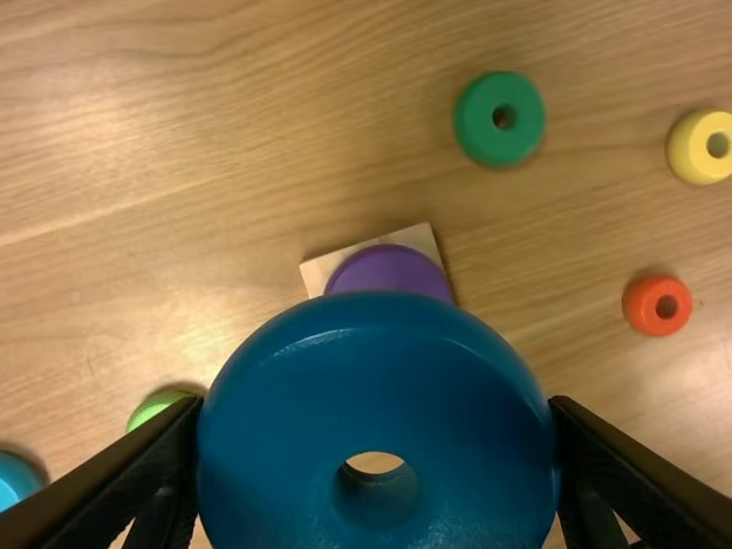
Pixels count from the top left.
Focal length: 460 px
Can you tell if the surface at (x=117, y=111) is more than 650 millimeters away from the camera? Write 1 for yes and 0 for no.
0
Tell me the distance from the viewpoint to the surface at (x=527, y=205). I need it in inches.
Roughly 12.1 inches
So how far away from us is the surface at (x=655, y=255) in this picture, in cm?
Roughly 32.1 centimeters
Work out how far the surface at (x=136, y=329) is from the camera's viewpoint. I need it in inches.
Roughly 11.3 inches
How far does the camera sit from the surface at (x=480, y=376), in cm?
Roughly 7.1 centimeters
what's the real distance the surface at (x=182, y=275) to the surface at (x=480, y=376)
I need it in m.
Roughly 0.253 meters
